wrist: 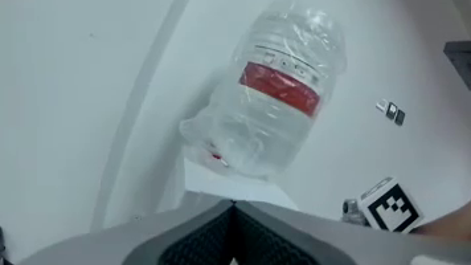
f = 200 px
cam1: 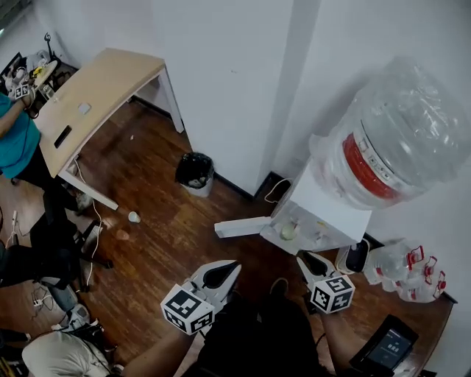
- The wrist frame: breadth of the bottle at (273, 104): 26.0 cm
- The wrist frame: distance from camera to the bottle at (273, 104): 44.1 cm
